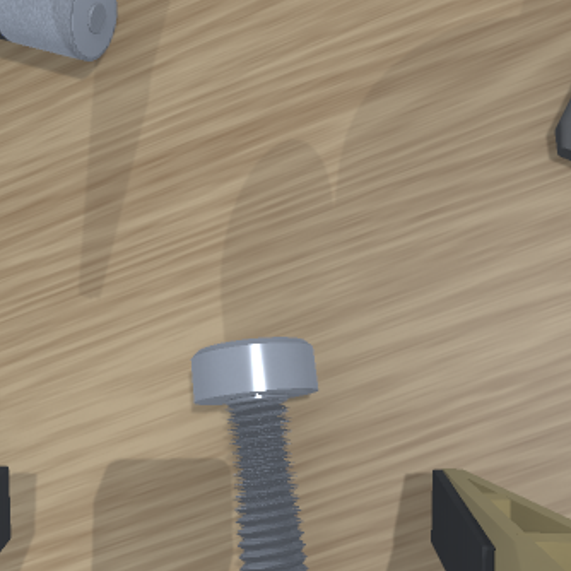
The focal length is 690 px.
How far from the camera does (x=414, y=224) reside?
7.38 inches

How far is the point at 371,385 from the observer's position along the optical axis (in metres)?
0.180

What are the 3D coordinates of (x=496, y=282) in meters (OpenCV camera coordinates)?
(0.055, -0.001, 0.181)

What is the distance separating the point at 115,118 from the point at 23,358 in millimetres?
77

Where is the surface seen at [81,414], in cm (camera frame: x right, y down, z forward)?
(-5.7, 3.6, 18.9)

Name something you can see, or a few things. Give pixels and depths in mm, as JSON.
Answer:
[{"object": "battery", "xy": [24, 0], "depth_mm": 193}, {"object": "bolt", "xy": [264, 470], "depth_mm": 157}]

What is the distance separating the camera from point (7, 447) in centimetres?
19.0

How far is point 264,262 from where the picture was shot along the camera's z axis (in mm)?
191

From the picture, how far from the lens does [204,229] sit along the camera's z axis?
7.71 inches

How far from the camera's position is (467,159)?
18.9cm

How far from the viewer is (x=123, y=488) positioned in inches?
7.19

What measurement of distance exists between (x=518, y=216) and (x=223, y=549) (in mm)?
116

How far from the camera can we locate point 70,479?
0.185 meters
